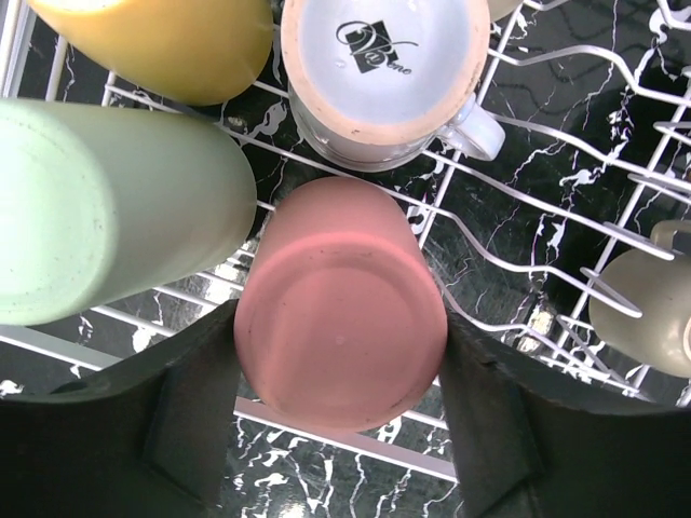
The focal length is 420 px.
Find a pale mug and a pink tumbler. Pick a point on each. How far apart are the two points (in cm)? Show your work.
Pale mug: at (384, 72), depth ≈ 14.0 cm
Pink tumbler: at (341, 315), depth ≈ 11.6 cm
Difference in the image plane ≈ 7.9 cm
Depth difference = 14.0 - 11.6 = 2.4 cm
Total distance = √(difference in the image plane² + depth difference²) = √(7.9² + 2.4²) = 8.3 cm
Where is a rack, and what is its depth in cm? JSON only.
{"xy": [584, 366], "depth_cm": 28.7}
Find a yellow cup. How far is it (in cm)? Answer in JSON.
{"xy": [190, 51], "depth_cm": 15.4}
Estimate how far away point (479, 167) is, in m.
0.260
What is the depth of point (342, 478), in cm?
30.2
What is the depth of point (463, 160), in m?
0.258
